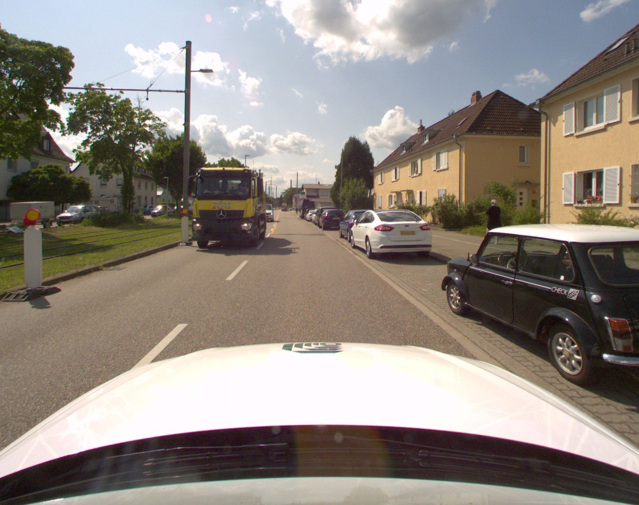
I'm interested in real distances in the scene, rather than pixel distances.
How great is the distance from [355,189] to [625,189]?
38225mm

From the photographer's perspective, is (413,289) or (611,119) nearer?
(413,289)

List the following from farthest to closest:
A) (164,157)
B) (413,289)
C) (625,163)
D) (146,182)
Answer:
1. (146,182)
2. (164,157)
3. (625,163)
4. (413,289)

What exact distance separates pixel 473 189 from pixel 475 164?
1.69m

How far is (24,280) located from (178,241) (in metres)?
8.44

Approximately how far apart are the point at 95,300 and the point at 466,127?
24556mm

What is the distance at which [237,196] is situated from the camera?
13875 mm

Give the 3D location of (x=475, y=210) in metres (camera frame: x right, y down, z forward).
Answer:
(9.32, -2.59, 21.94)

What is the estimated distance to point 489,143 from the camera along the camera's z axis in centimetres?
2386

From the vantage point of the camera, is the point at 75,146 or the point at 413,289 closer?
the point at 413,289

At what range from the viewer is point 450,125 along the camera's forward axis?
29778 mm

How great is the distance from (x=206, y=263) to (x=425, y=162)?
976 inches

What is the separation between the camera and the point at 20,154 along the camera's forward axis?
1998cm

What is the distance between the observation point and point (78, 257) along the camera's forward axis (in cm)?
1089

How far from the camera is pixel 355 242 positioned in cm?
1363

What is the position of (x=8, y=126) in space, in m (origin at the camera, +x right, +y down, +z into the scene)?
(-15.89, -6.31, 17.22)

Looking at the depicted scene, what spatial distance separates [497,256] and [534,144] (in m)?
24.0

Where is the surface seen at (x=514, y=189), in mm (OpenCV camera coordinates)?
(10513, -3453, 19754)

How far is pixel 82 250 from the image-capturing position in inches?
524

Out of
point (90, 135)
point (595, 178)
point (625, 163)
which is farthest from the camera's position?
point (90, 135)

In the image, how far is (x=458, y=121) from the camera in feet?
93.0

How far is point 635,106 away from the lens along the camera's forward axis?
40.4 feet

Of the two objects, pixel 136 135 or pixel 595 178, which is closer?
pixel 595 178
